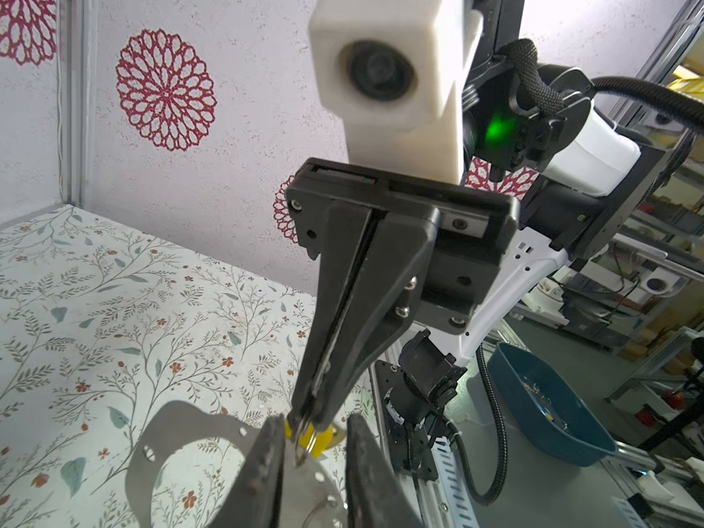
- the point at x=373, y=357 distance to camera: 14.2 cm
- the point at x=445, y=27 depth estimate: 7.1 cm
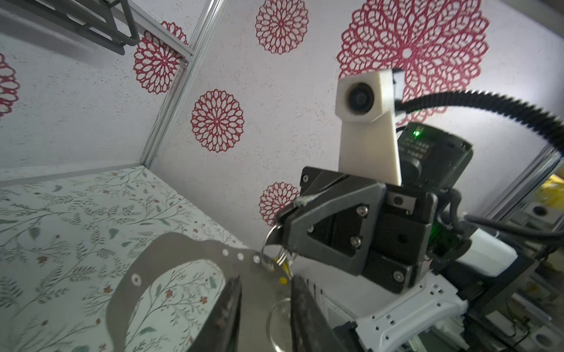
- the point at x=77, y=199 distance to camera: 46.3 cm
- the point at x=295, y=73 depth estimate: 64.0 cm
